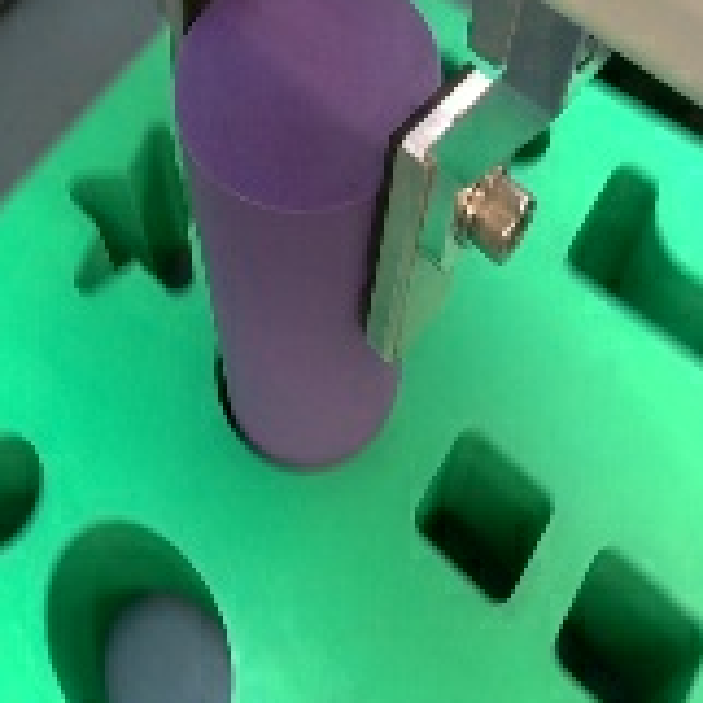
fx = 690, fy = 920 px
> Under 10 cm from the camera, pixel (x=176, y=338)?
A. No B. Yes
A
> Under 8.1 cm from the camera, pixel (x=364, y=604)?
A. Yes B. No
B
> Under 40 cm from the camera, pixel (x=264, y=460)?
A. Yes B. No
A
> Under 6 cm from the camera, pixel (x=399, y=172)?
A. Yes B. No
B
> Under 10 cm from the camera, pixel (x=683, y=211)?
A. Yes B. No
B
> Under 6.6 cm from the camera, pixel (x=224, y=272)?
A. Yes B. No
B
